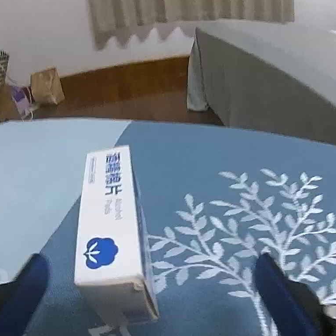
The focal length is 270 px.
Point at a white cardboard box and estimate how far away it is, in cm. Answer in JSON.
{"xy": [109, 230], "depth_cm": 12.9}
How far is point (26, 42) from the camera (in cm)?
158.7
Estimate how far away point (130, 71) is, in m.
1.853
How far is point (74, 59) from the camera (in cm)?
175.6
